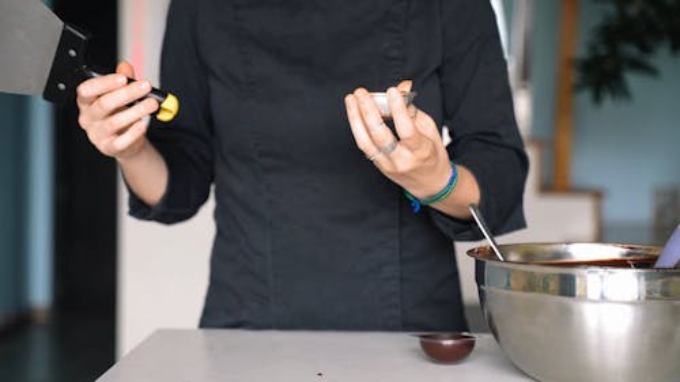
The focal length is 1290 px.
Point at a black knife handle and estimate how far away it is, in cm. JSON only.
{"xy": [80, 72], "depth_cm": 143.4}
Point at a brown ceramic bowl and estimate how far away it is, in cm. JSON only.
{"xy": [446, 345], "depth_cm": 135.3}
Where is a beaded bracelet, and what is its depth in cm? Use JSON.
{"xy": [438, 195], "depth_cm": 141.8}
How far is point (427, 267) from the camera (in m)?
1.644
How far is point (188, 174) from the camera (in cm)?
170.4
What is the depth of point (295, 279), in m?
1.630
